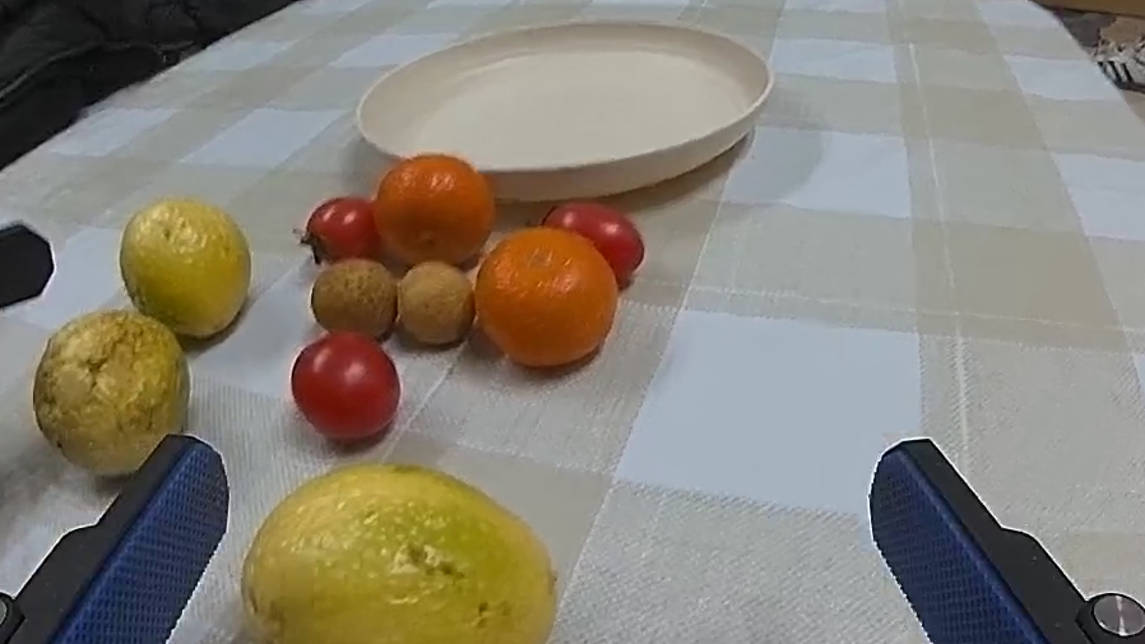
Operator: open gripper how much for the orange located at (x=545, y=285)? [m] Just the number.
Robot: 0.046
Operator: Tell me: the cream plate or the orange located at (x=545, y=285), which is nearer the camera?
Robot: orange
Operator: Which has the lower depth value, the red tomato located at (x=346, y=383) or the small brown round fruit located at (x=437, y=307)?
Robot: red tomato
